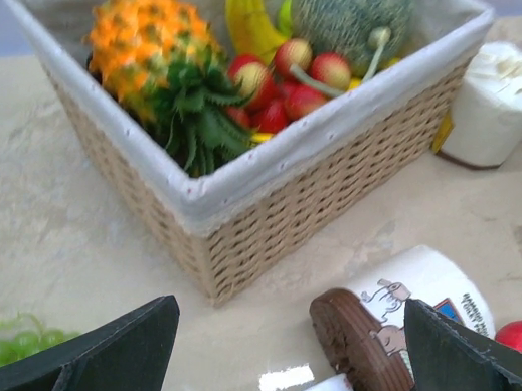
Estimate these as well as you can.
Image question: is the white-lined wicker basket seen at x=227, y=223 up or down from the paper towel roll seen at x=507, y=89?
Options: down | up
Answer: down
with the gripper stationary, does the white-lined wicker basket seen at x=227, y=223 need to move left to line up with it?
Options: Yes | No
Answer: No
Would the fingers be to the left of the paper towel roll in this picture?
Options: Yes | No
Answer: Yes
Picture the gripper moving 20 centimeters forward the way it points: would its fingertips end up short of the white-lined wicker basket seen at x=227, y=223?
Options: No | Yes
Answer: No
